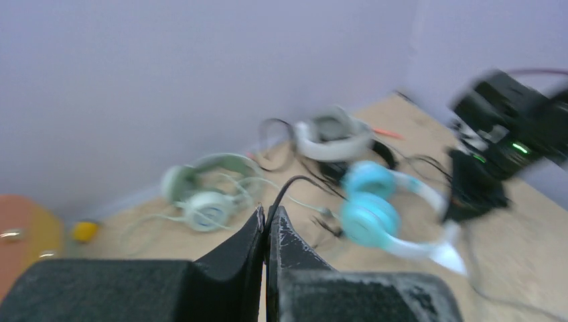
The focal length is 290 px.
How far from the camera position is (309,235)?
61.6 centimetres

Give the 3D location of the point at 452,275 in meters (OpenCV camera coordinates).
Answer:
(0.311, 0.211, 0.540)

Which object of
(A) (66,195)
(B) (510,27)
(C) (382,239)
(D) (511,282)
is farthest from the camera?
(A) (66,195)

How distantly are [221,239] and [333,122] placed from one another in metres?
0.410

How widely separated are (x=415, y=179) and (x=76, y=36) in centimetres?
64.5

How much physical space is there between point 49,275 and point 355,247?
60.6cm

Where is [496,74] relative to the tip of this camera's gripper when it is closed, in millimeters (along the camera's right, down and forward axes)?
(256, -131, 191)

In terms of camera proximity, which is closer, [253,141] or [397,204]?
[397,204]

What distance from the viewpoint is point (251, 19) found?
1.962 feet

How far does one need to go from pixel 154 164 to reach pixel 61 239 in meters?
0.239

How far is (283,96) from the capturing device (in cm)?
75.8

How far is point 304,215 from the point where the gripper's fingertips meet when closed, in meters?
0.517

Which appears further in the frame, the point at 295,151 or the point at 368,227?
the point at 295,151

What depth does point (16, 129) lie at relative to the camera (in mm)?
529

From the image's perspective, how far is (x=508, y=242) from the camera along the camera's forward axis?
22.56 inches

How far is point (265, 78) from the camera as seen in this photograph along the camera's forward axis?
700 millimetres

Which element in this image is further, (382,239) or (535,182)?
(535,182)

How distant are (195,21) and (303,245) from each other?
57.6 cm

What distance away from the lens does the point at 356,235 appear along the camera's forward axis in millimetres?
435

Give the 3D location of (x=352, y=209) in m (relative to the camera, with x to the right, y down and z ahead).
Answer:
(0.096, 0.069, 0.432)

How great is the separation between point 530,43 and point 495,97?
1.307ft

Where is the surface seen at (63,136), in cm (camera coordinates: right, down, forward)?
(-45.2, -5.5, 57.3)

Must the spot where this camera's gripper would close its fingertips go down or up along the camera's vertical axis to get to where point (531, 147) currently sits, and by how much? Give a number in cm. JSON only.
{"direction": "up", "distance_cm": 4.3}

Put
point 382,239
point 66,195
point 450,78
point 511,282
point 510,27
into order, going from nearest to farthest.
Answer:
1. point 382,239
2. point 511,282
3. point 510,27
4. point 66,195
5. point 450,78

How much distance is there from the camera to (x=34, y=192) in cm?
61.5

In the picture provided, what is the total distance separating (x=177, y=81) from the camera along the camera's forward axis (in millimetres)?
608

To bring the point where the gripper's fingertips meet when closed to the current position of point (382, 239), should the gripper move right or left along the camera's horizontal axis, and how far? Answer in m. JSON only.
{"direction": "right", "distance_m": 0.143}
